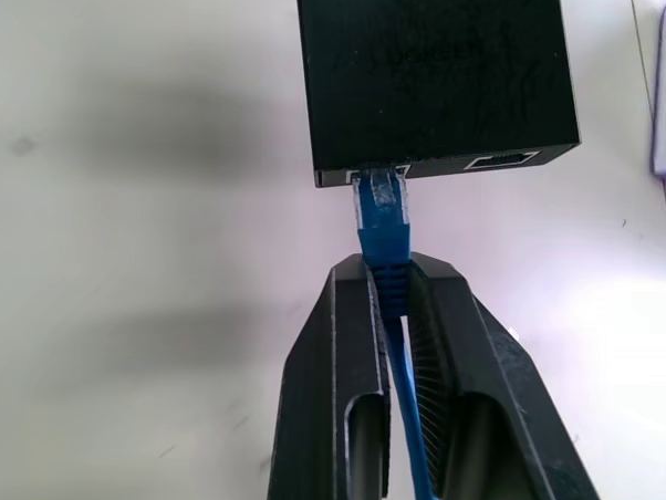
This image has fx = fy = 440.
Can you tell how far point (444, 423) is from the camera?
(A) 6 cm
(B) 3 cm
-> A
Range to point (382, 459), in cm? Roughly is fine.
-> 6 cm.
Is point (506, 392) more in the foreground than point (649, 215)?
(A) No
(B) Yes
-> B
If I'm looking through this camera, how far away is point (443, 160)?
(A) 4 cm
(B) 8 cm
(C) 3 cm
(D) 6 cm
-> B
